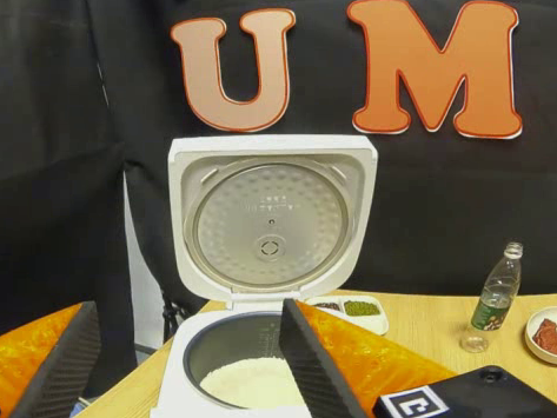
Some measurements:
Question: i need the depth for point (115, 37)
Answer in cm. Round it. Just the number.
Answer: 88

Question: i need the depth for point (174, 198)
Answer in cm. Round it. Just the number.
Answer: 42

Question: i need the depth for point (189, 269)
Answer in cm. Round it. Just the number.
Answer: 48

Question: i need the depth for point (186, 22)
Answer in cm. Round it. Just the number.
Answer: 82

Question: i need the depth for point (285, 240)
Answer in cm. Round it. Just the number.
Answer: 48

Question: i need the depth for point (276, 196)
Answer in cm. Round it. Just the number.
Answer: 44

